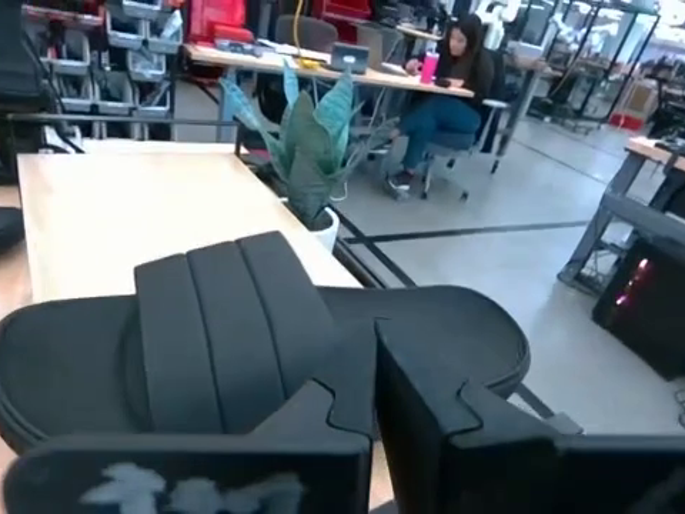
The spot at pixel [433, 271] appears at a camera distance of 7.9 ft.
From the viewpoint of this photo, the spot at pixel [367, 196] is 10.1 ft away.
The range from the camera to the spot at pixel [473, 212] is 10.6 ft.
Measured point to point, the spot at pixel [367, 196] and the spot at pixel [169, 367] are 9.7 ft apart.
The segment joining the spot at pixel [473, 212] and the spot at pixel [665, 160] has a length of 4.0 ft.
